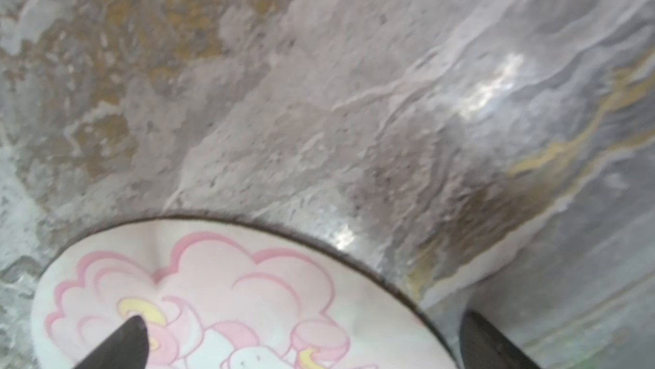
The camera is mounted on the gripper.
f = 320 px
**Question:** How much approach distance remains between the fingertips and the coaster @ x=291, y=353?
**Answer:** Roughly 0.7 centimeters

